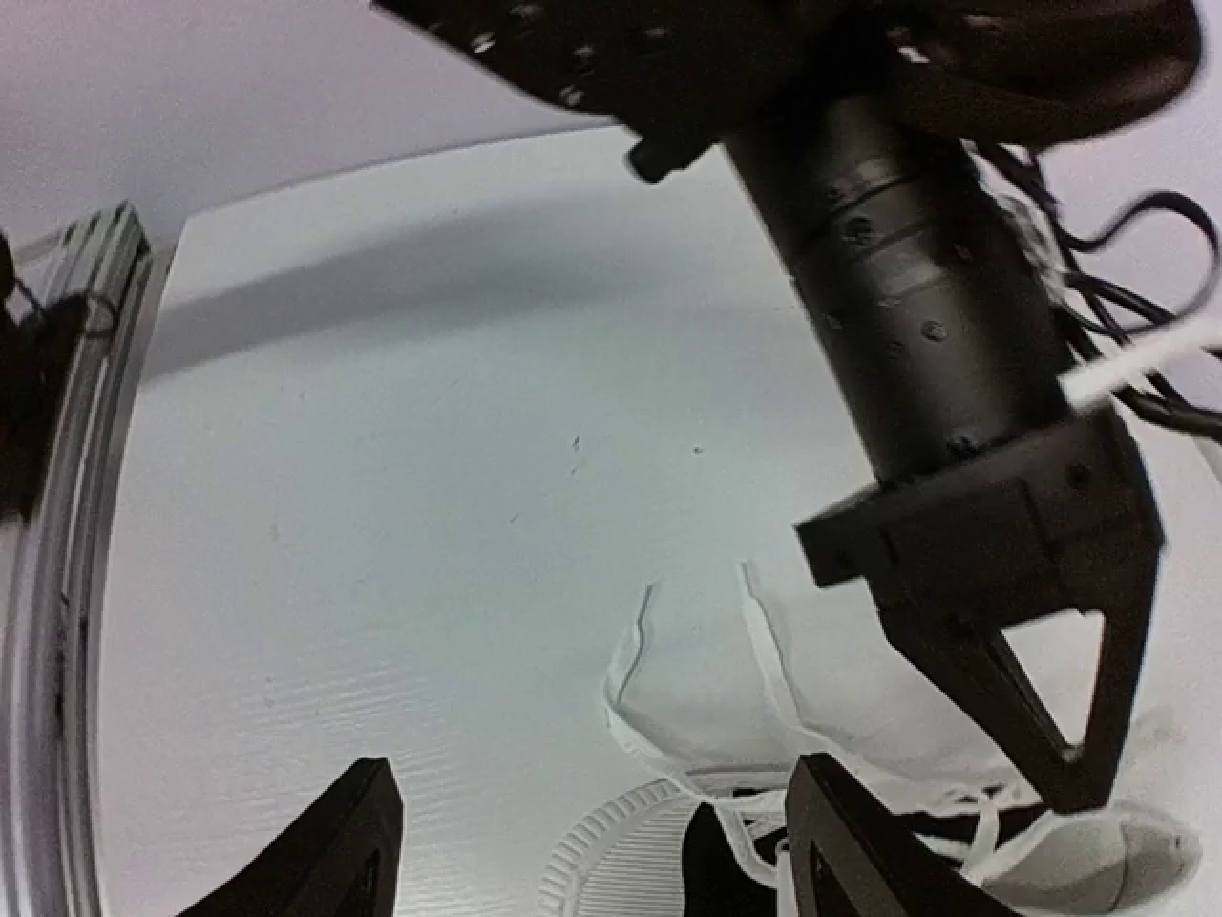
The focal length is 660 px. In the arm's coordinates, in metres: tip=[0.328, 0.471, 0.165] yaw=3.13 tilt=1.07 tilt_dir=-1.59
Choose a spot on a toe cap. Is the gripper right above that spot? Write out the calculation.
Toe cap: at (640, 862)
Going straight down, the gripper lands at: (593, 832)
Error right in the image ~ 0.016 m
Error up in the image ~ -0.013 m
Image right, in the arm's axes = (cos(yaw), sin(yaw)) = (cos(3.13), sin(3.13)) = (-1.000, 0.012)
Image up, in the arm's axes = (-sin(yaw), cos(yaw)) = (-0.012, -1.000)
Move = error right * image right + error up * image up = 0.016 * (-1.000, 0.012) + (-0.013) * (-0.012, -1.000) = (-0.016, 0.013) m
Target = tip + move = (0.328, 0.471) + (-0.016, 0.013) = (0.312, 0.484) m
Length of the move = sqrt((-0.016)**2 + 0.013**2) = 0.021 m
Lined up (within 0.02 m)? 0.021 >= 0.02, so no
